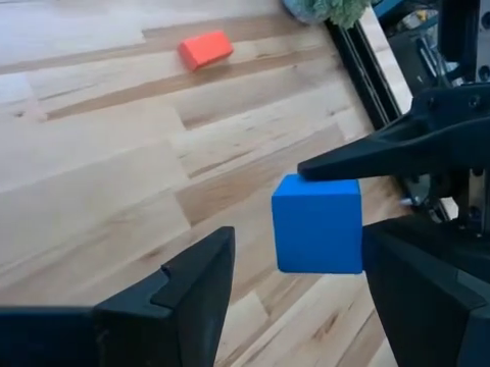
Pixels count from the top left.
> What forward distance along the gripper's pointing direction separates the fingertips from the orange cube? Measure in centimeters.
29.8 cm
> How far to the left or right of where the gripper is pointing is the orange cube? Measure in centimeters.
9.0 cm left
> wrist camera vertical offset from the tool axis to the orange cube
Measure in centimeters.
7.4 cm up
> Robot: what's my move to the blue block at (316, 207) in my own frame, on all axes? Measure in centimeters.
0.4 cm right, 0.9 cm up and 0.9 cm forward
